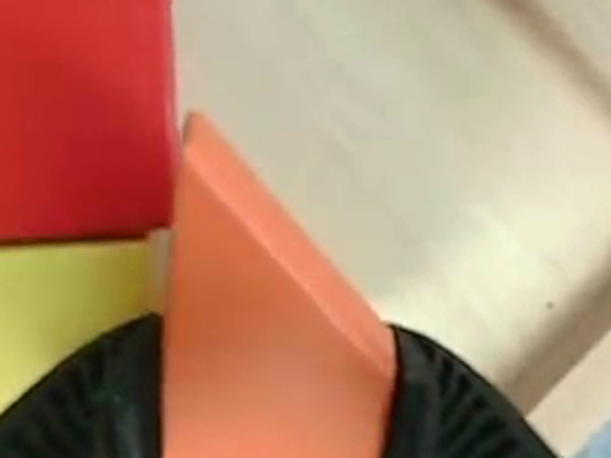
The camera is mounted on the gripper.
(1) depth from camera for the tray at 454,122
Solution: 4.8 inches
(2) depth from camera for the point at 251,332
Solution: 4.2 inches
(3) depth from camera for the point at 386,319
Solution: 5.1 inches
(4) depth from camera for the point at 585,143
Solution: 5.0 inches
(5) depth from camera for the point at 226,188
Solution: 3.9 inches
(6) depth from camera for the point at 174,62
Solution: 4.4 inches
